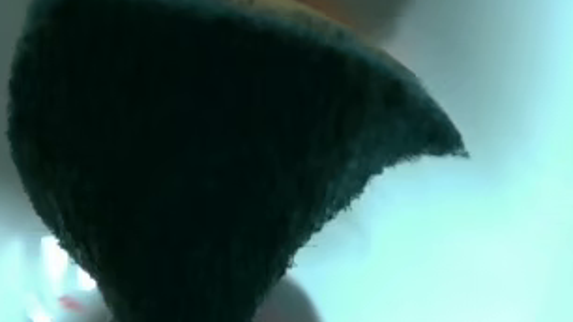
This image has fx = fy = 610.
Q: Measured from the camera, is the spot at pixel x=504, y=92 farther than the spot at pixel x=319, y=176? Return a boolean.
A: true
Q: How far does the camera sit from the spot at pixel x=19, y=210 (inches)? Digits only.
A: 3.9
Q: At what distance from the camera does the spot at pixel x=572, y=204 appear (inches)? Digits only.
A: 5.3
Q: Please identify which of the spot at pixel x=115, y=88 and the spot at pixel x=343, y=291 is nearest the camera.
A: spot at pixel x=115, y=88
